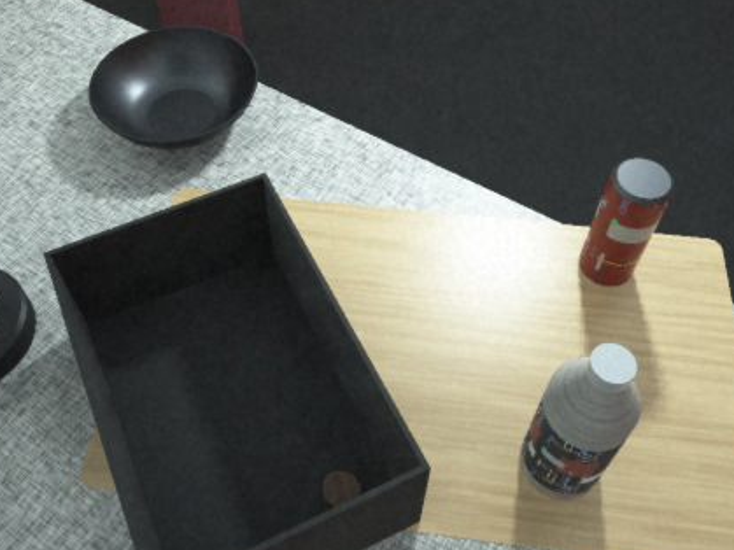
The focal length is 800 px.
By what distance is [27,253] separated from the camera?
0.800 meters

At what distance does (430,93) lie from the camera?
2.132 meters

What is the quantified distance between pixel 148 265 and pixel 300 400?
18.5 cm

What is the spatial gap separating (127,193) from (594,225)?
0.481 metres

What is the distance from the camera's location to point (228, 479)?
670mm

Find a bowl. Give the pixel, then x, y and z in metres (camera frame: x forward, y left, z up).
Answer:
(174, 86), at (0.929, 0.230, 0.224)

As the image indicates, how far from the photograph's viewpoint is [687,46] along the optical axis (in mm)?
2246

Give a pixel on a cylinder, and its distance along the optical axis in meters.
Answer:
(340,487), 0.647 meters

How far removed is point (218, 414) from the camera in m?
0.702

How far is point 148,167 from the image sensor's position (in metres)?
0.865

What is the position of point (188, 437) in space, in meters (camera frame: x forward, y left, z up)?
(0.690, 0.155, -0.139)

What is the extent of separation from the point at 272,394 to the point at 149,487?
5.04 inches

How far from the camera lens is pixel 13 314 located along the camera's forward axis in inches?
28.31

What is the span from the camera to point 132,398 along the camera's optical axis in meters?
0.709

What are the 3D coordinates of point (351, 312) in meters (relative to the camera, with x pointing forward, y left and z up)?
(0.764, 0.016, -0.036)

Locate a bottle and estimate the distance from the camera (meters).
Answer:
[580,423], 0.562 meters

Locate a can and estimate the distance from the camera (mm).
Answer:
(626, 221), 697 mm
